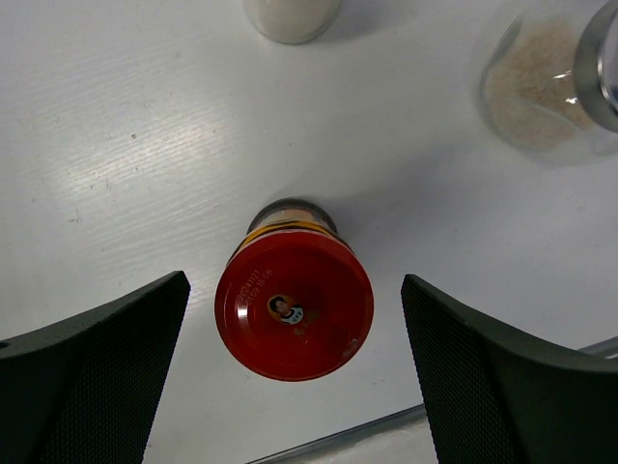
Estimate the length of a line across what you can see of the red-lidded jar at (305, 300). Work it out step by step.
Physical size ~ 6.2 cm
Edges: (231, 256), (366, 336)
Size in pixels = sqrt((366 - 231)**2 + (336 - 256)**2) = 157 px
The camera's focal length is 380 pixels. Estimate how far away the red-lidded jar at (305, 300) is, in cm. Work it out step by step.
Distance from the camera = focal length * physical size / size in pixels = 380 * 6.2 / 157 = 15.0 cm
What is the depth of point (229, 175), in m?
0.271
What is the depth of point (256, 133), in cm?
26.6
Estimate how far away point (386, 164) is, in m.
0.274
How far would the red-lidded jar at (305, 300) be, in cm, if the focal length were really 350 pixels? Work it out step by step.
Distance from the camera = focal length * physical size / size in pixels = 350 * 6.2 / 157 = 13.8 cm
